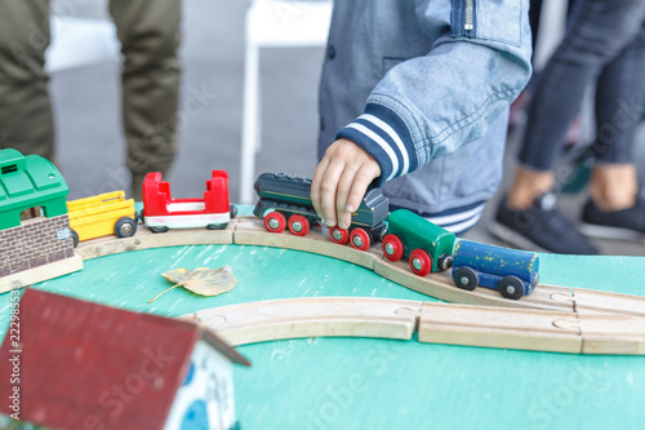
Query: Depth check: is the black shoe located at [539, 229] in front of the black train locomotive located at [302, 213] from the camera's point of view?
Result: No.
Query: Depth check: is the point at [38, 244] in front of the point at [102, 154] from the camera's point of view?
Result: Yes.
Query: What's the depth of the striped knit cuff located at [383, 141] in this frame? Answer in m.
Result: 0.893
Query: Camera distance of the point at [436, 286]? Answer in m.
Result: 0.868
